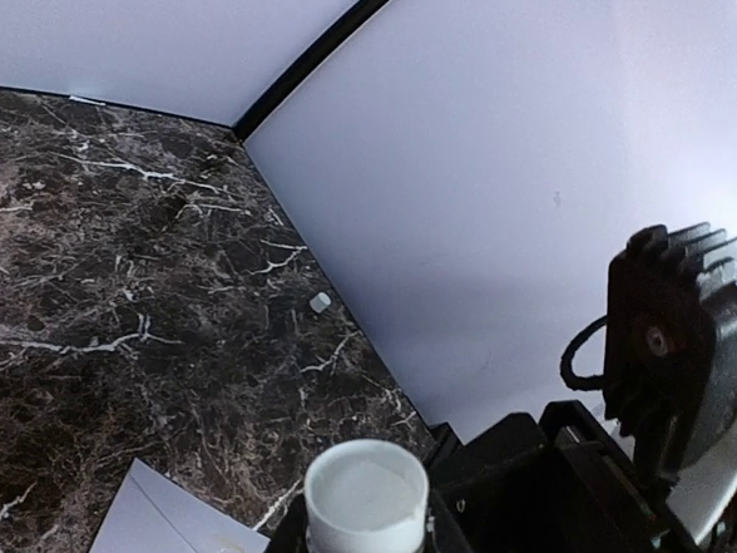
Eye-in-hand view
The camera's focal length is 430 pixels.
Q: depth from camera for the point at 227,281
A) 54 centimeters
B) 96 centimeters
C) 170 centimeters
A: A) 54 centimeters
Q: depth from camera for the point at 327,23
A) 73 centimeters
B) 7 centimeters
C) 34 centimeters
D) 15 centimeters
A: A) 73 centimeters
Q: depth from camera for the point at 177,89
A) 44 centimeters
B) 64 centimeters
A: B) 64 centimeters
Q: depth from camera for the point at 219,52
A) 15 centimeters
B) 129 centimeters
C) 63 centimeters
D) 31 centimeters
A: C) 63 centimeters
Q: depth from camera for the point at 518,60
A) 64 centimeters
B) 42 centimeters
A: A) 64 centimeters
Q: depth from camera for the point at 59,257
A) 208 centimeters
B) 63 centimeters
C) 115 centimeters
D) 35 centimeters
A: D) 35 centimeters
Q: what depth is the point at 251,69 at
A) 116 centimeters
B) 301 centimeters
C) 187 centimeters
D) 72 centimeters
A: D) 72 centimeters
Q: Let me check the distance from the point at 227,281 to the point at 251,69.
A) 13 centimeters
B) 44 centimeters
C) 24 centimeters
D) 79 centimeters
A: B) 44 centimeters
